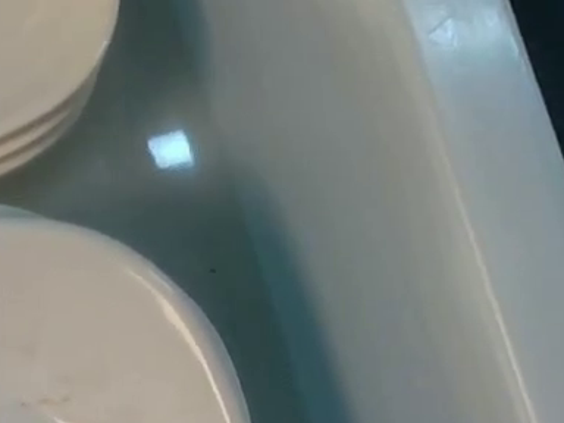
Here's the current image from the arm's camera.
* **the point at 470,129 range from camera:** 203 mm.
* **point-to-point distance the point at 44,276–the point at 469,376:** 94 mm.
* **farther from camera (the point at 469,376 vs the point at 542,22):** The point at 542,22.
